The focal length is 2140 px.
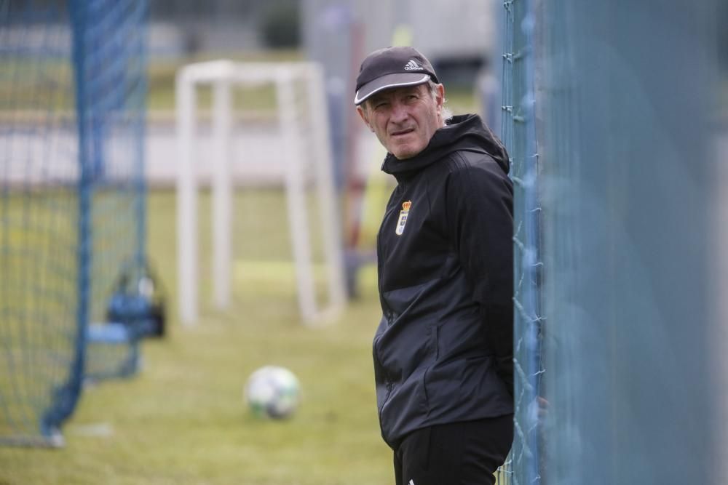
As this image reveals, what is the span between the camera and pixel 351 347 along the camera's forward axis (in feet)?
59.0

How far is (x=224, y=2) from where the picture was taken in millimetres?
64375

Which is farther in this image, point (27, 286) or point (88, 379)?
point (27, 286)

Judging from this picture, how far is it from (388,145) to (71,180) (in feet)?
27.8

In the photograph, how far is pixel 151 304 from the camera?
690 inches

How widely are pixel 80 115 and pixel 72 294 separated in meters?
2.69

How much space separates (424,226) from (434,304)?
0.21 metres

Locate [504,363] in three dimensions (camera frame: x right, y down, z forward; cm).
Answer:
(38, 32, 573)

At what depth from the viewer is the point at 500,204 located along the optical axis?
5.61m

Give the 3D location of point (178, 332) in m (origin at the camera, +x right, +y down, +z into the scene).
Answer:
(-1.65, 0.80, 19.06)

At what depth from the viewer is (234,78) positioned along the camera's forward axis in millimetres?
19906

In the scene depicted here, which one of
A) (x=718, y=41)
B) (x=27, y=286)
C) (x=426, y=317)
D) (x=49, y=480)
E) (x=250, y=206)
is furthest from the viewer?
(x=250, y=206)

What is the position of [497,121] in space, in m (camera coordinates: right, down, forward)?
(1.14, -1.04, 18.23)

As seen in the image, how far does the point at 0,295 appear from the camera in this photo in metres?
19.7

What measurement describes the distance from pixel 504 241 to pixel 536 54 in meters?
0.54

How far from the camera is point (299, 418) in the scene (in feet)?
45.7

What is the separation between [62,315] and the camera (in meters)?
18.2

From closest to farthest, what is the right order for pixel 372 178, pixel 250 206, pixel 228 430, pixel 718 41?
1. pixel 718 41
2. pixel 228 430
3. pixel 372 178
4. pixel 250 206

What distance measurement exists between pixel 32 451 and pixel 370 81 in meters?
6.76

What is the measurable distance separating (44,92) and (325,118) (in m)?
8.14

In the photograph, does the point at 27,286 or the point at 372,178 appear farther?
the point at 372,178

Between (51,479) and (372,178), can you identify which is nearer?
(51,479)

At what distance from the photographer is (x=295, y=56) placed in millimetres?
63375
